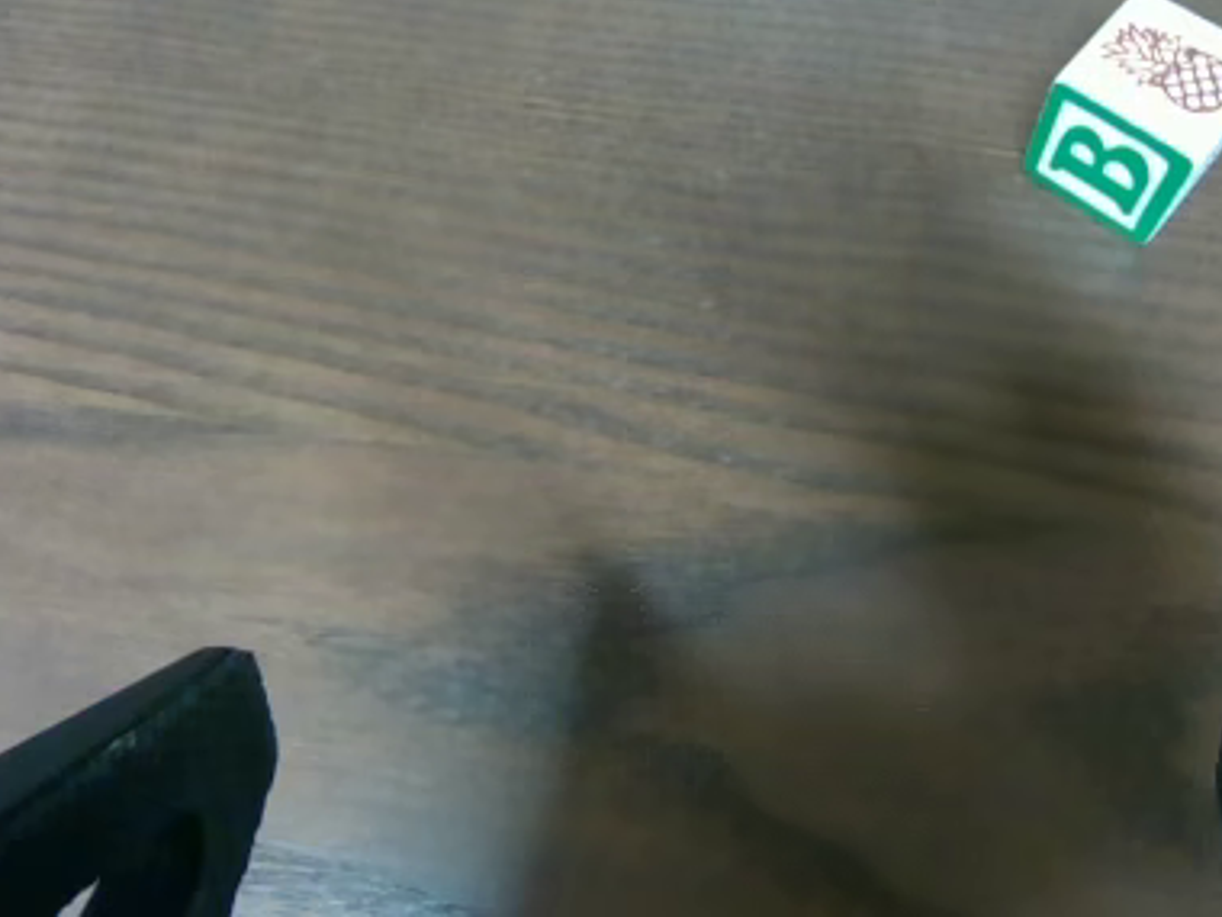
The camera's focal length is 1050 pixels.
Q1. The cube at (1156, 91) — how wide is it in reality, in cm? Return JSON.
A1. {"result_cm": 3.1}

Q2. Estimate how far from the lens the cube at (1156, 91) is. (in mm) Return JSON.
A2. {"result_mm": 188}

